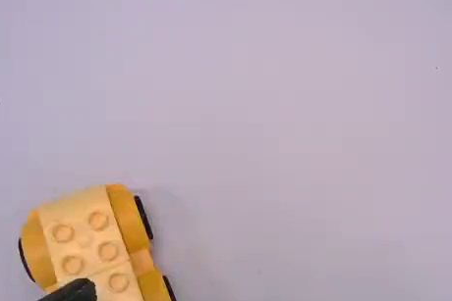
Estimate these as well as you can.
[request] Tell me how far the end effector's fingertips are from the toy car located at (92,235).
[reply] The gap is 12.7 centimetres.
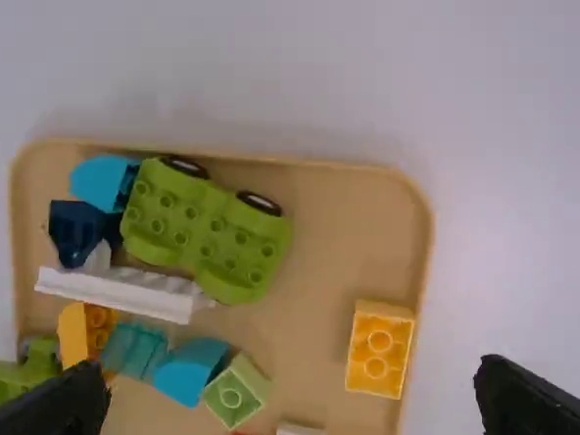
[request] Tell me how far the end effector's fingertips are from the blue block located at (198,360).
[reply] The gap is 15.4 centimetres.
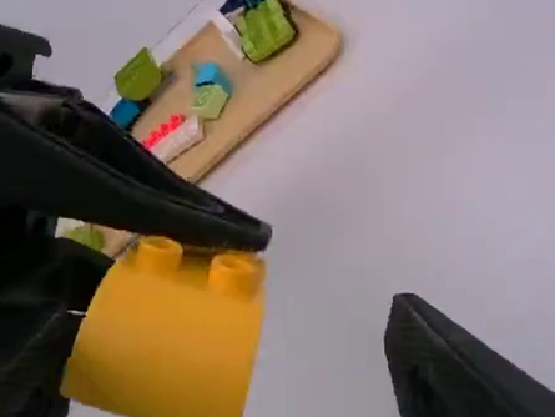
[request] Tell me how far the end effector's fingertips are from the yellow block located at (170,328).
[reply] The gap is 1.3 centimetres.
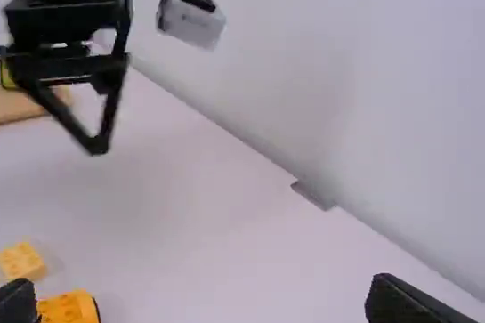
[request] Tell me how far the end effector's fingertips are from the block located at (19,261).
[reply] The gap is 27.9 centimetres.
